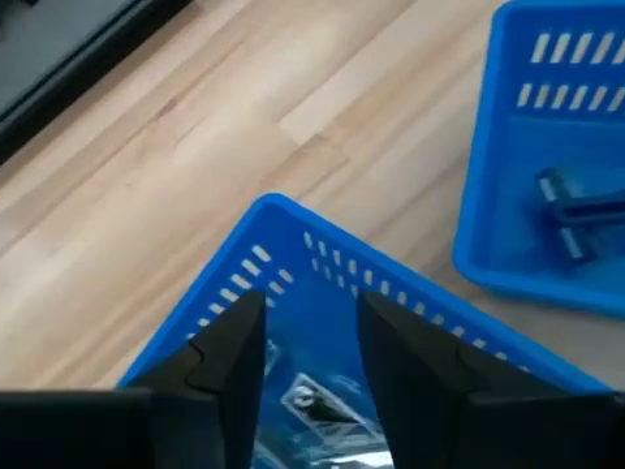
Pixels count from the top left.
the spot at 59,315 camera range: 22.6 cm
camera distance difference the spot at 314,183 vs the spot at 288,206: 6.6 cm
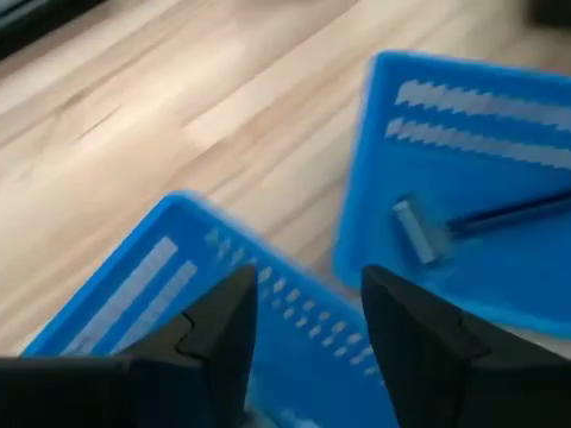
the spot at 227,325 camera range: 7.1 cm
